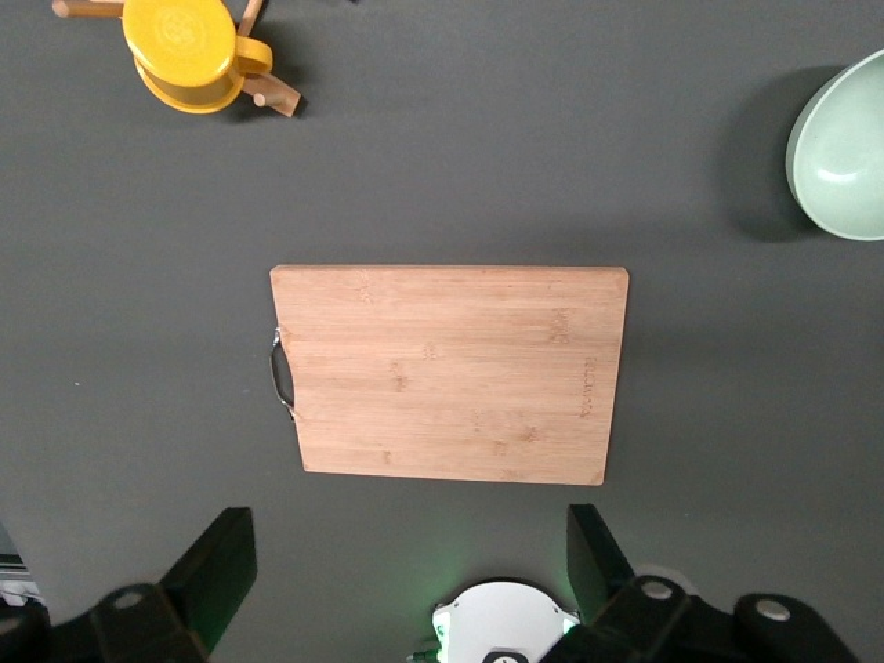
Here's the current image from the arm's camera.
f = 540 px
The left/right gap between the gripper fingers and the wooden cutting board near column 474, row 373 measures 3.8cm right.
The estimated depth of the wooden cutting board from the camera is 52.9cm.
